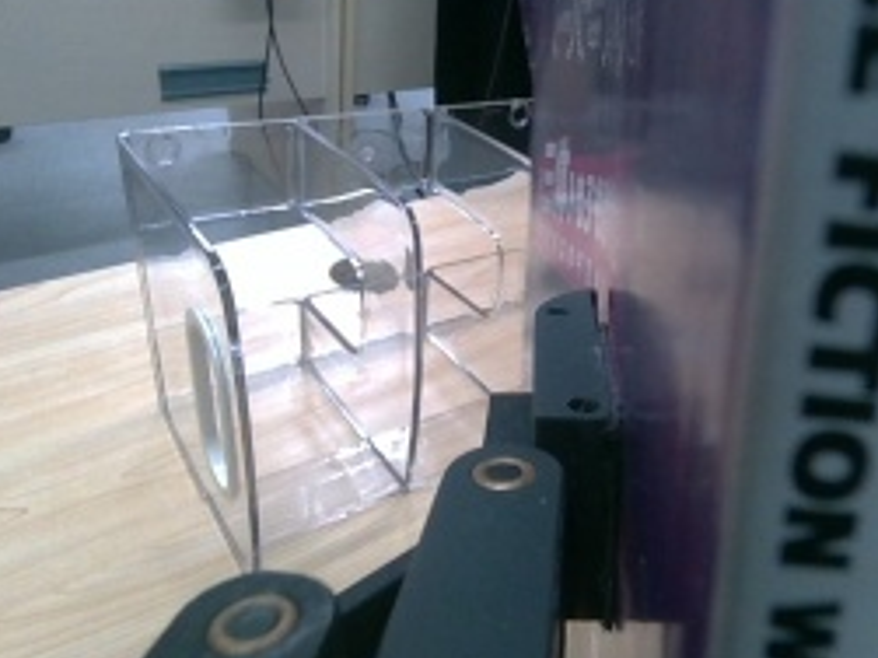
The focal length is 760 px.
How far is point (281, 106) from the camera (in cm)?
161.8
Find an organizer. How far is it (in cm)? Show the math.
Location: (376, 232)
Edge pixels: (322, 116), (352, 514)
Apparent span = √((352 − 322)² + (514 − 116)²) = 399 px
Actual span ≈ 19.3 cm
Distance from the camera = focal length × actual span ÷ apparent span = 760 × 19.3 ÷ 399 = 36.8 cm
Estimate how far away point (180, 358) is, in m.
0.334
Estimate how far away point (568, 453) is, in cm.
8.6
